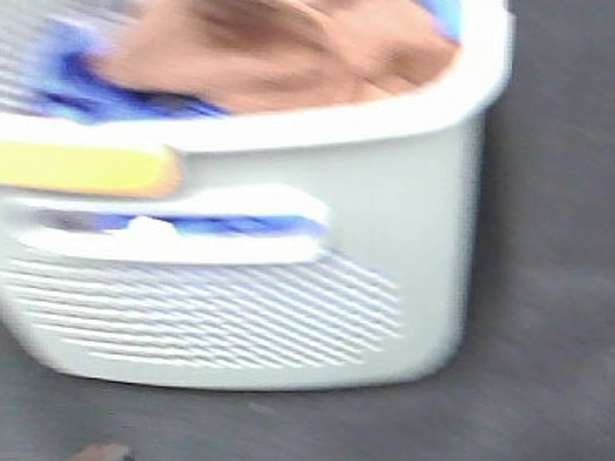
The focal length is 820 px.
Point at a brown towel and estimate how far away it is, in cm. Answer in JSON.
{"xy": [288, 19], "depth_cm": 47.1}
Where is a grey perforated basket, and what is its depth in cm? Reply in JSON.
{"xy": [228, 260], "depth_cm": 33.2}
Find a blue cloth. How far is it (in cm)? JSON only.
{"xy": [60, 67], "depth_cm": 49.4}
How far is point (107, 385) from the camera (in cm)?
44.5
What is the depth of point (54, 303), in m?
0.37
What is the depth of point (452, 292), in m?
0.41
